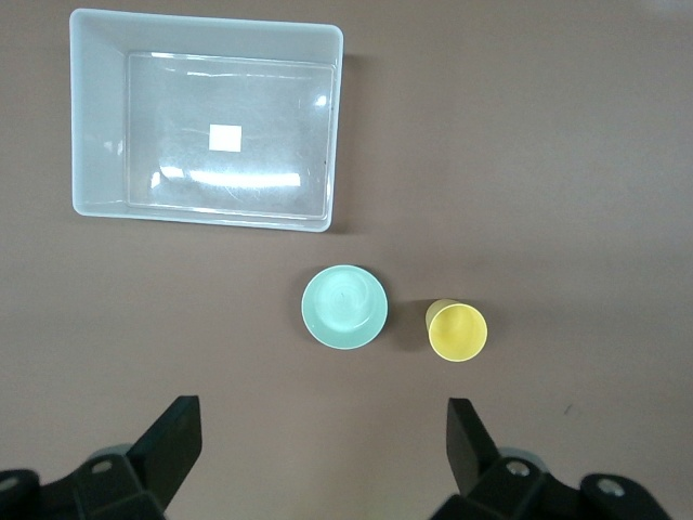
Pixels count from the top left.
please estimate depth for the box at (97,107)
The camera is 53.8 cm from the box at (97,107).
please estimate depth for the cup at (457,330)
The camera is 57.3 cm from the cup at (457,330).
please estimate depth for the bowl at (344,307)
The camera is 62.0 cm from the bowl at (344,307).
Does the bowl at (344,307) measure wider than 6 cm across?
yes
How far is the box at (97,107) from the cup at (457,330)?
The distance is about 55.8 cm.
